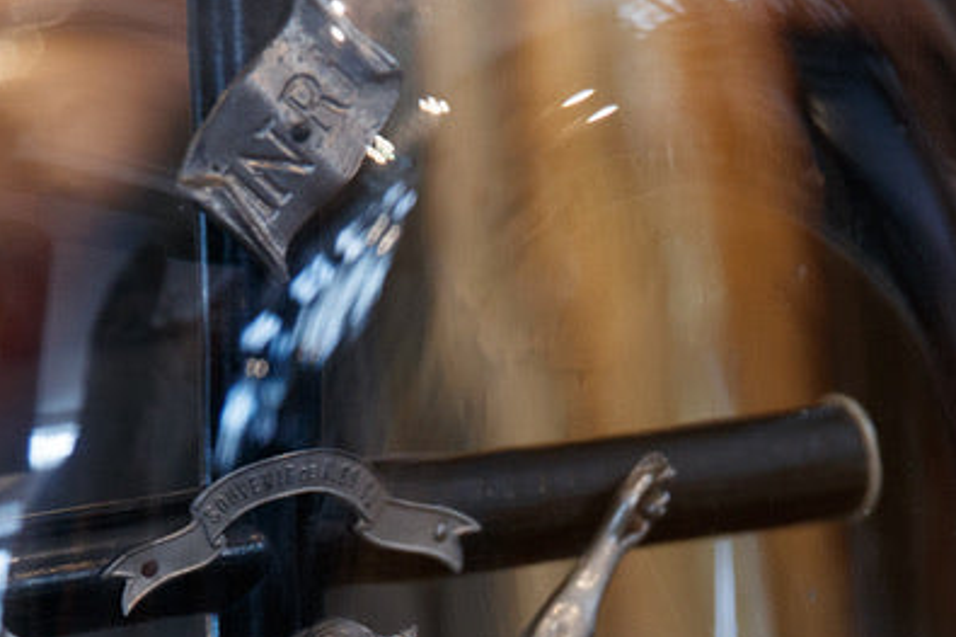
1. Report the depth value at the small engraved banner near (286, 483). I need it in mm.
566 millimeters
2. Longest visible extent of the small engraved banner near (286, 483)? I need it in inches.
2.2 inches
